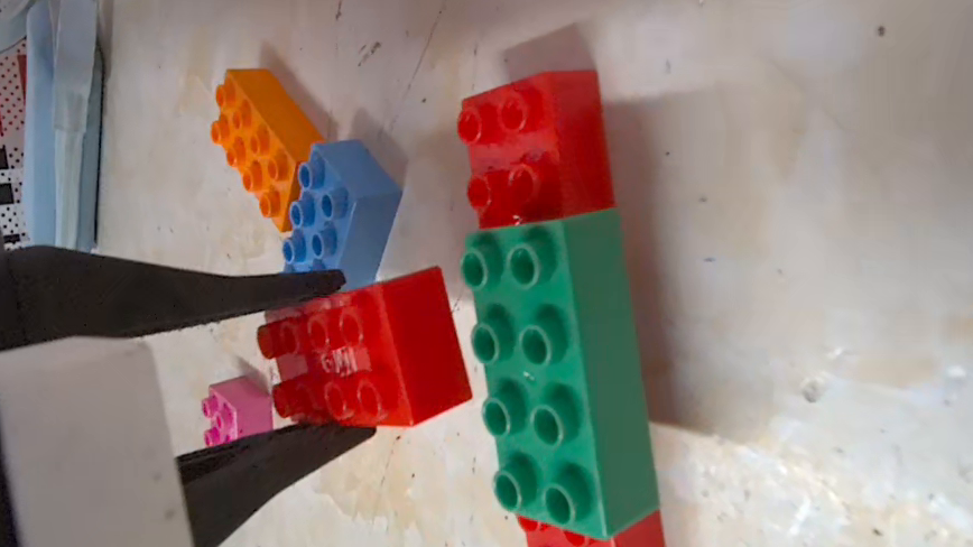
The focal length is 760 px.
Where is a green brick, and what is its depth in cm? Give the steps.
Location: (565, 373)
Endpoints: (487, 391), (641, 370)
Size in the image = sqrt((641 - 487)^2 + (391 - 370)^2) = 155 px
Actual size: about 3.5 cm
Distance from the camera = focal length * actual size / size in the image = 760 * 3.5 / 155 = 17.2 cm
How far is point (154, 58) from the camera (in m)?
0.424
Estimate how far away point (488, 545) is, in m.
0.252
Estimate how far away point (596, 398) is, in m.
0.160
